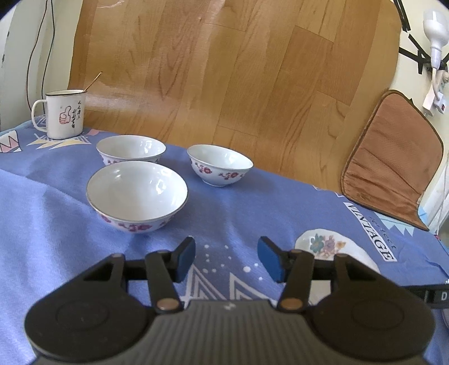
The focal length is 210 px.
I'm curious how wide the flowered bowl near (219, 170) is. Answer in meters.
I'd say 0.074 meters.
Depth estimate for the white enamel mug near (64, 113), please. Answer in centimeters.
The depth is 26.5 centimeters.
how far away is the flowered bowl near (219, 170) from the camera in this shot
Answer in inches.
About 10.0 inches.
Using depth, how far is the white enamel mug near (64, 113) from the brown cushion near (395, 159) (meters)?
Best guess: 0.745 meters.
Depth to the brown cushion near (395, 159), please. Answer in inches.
About 16.4 inches.
